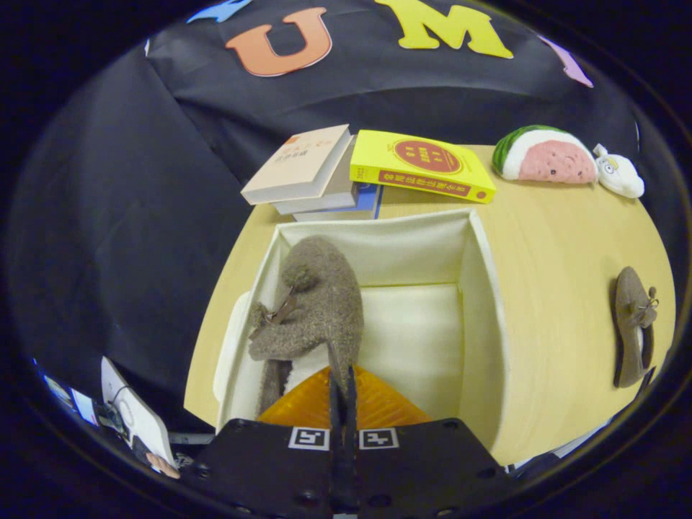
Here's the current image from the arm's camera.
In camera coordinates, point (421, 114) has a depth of fifty-five centimetres.
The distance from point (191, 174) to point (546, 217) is one hundred four centimetres.
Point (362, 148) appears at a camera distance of thirty-nine centimetres.
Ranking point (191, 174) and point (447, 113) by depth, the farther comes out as point (191, 174).
